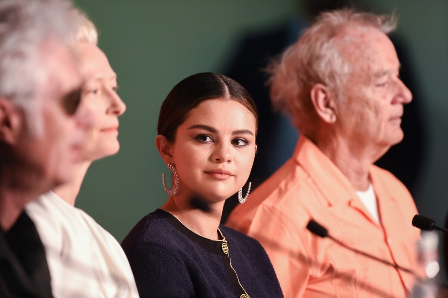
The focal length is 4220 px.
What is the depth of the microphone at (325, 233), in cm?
736.7
